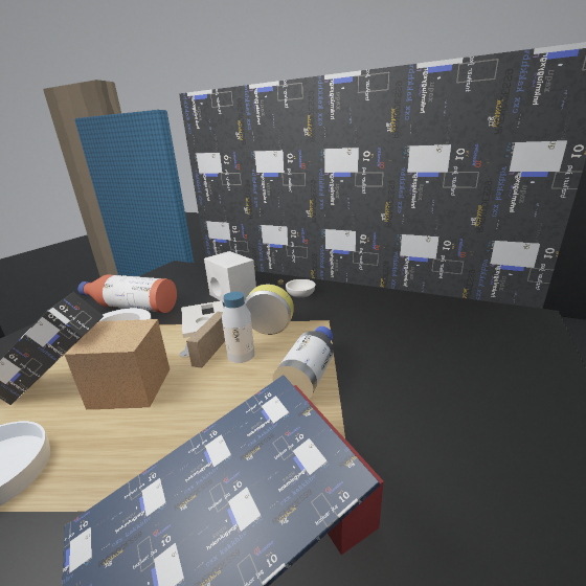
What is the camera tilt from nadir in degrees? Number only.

65

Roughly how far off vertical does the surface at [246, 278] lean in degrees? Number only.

0

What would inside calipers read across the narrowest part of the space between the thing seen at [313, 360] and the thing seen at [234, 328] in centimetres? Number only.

7.0

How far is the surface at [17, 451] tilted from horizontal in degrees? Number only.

0

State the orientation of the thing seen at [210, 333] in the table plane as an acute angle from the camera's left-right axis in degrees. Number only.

73

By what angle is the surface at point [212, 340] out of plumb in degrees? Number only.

0

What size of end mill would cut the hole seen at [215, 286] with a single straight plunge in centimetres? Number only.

4.3

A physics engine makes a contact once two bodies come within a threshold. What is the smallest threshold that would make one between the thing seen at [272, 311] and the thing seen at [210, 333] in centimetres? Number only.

2.7

